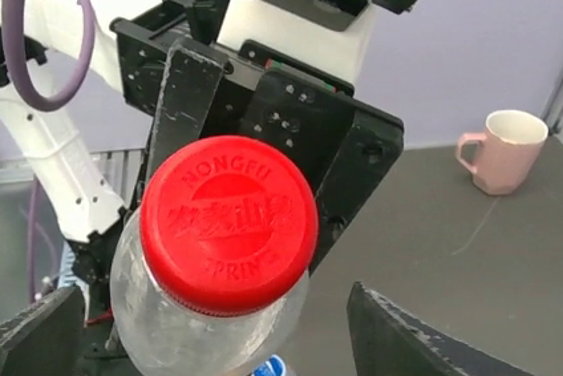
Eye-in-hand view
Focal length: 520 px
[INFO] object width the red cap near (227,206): 0.031 m
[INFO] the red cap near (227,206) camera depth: 0.092 m
